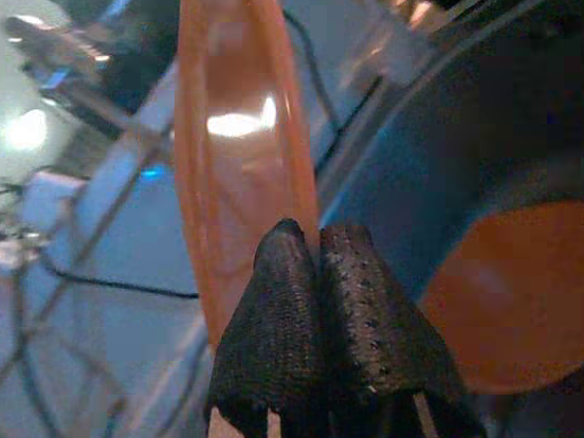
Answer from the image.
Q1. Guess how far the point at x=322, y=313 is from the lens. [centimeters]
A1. 7.2 cm

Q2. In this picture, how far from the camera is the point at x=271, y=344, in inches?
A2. 2.5 in

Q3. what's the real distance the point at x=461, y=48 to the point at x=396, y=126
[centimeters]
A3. 10.6 cm

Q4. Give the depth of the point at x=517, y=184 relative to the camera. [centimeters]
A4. 49.3 cm

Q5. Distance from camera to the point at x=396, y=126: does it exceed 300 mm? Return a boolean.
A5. True

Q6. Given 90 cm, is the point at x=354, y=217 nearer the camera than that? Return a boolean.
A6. True

